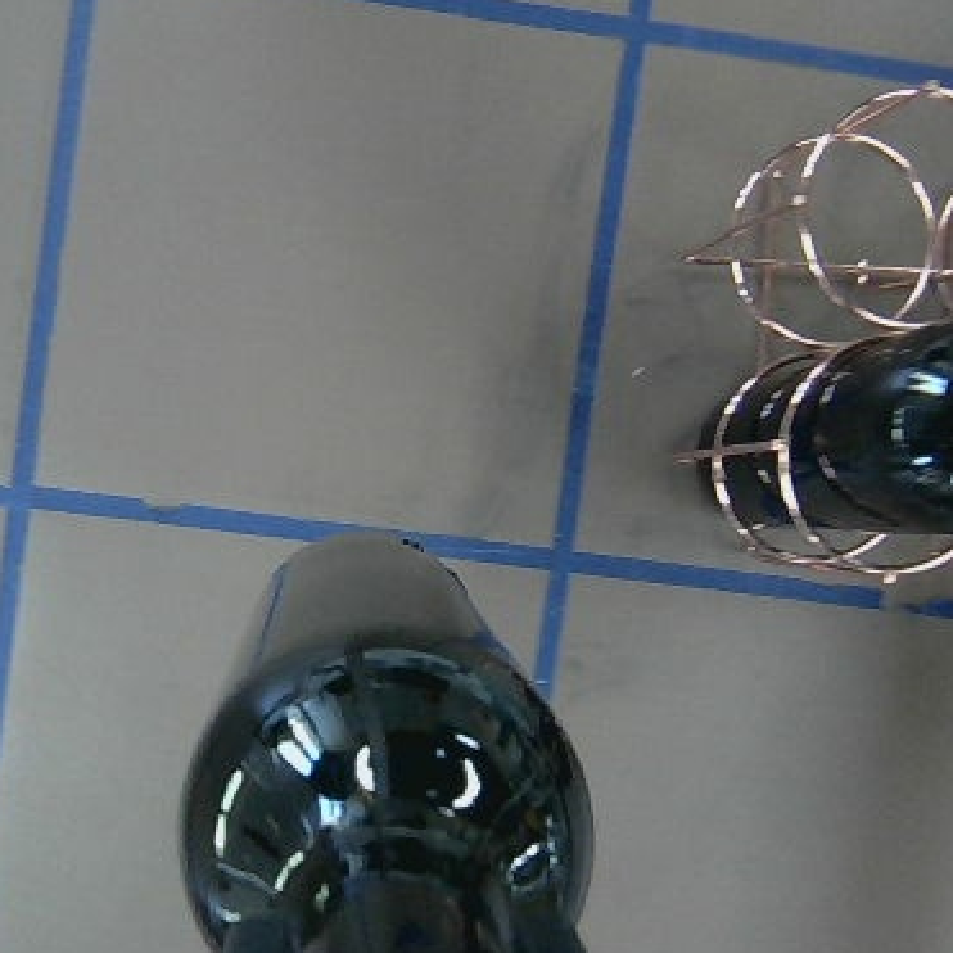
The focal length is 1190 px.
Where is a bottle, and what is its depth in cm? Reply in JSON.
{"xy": [938, 430], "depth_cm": 37.3}
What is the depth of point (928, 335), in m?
0.385
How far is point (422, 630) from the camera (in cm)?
21.7
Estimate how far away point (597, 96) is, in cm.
53.1
